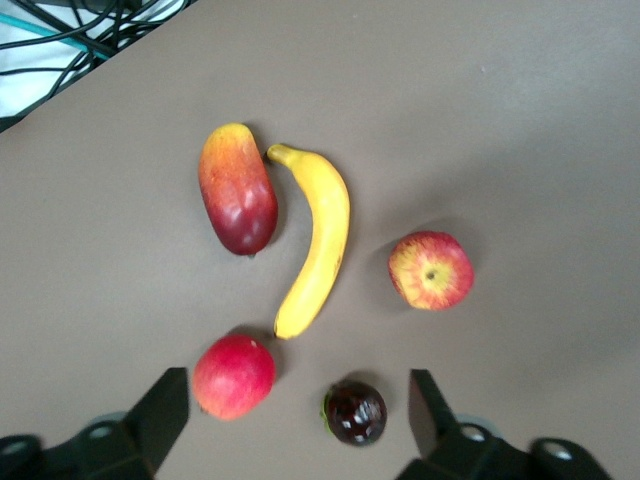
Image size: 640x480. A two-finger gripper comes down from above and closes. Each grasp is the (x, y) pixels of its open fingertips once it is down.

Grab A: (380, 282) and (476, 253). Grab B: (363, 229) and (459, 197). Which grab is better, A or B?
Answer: A

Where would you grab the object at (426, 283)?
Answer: [[389, 298], [465, 234]]

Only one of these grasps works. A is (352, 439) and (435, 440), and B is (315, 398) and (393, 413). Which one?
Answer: B

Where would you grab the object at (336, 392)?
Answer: [[313, 405], [395, 408]]

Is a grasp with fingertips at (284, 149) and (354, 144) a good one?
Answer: No

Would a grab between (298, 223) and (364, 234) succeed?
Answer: Yes

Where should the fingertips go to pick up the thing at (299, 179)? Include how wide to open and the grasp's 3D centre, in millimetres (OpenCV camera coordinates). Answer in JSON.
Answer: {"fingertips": [[300, 241], [359, 240]], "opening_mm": 57, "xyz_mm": [6, -3, 380]}

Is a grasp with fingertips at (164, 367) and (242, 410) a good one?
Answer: No

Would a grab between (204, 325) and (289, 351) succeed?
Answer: No

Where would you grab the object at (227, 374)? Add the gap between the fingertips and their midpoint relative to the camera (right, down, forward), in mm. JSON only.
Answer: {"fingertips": [[198, 348], [274, 398]], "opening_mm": 90, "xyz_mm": [-85, 128, 382]}

